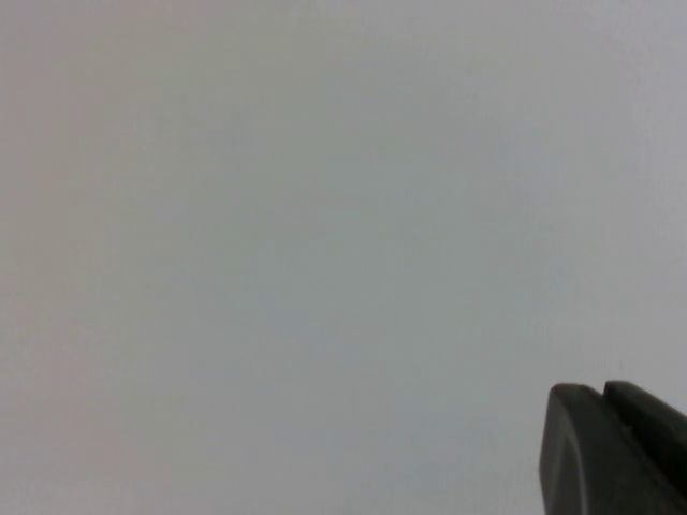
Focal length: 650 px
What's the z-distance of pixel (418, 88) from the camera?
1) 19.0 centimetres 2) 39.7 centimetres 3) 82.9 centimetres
2)
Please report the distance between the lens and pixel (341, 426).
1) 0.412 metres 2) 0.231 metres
1)
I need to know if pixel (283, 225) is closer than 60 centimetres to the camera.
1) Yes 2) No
1)
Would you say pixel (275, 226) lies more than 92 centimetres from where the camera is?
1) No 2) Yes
1)
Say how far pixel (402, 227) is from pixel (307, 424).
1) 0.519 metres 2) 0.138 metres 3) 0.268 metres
2)
